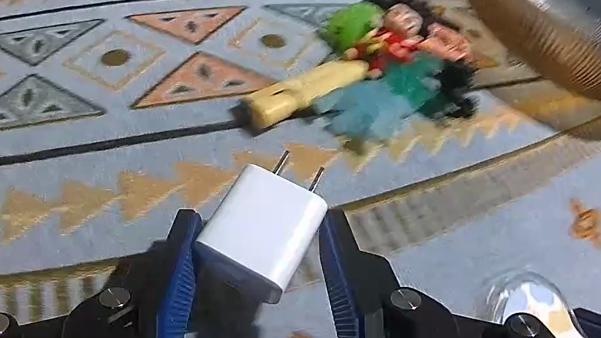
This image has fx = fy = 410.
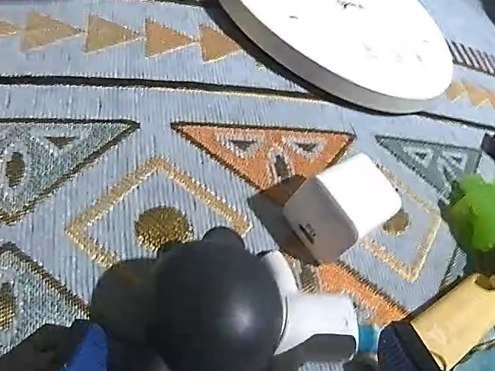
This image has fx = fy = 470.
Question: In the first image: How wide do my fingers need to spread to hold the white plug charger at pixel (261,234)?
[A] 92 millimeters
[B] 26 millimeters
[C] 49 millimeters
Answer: B

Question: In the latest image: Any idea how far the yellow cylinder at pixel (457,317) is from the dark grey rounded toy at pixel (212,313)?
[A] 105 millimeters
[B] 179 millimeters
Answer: A

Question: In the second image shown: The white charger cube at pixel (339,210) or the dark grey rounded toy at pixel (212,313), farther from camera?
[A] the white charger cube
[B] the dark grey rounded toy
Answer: A

